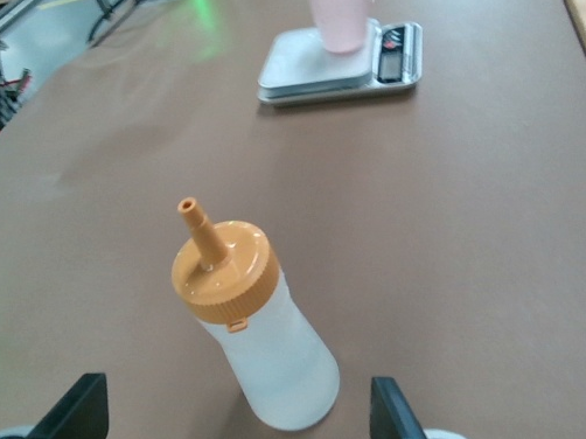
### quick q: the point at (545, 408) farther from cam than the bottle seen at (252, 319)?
yes

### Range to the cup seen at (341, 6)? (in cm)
51.9

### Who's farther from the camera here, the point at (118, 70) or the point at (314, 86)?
point at (118, 70)

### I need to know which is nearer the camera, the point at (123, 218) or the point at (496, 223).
point at (496, 223)

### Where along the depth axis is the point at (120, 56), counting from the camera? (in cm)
86.1

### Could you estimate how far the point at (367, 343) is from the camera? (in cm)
34.6

